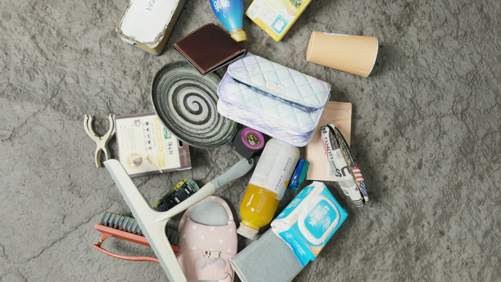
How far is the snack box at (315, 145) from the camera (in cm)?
70.9
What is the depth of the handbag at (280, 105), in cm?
65.6
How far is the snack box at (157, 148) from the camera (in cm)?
65.9
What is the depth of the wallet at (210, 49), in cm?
66.5
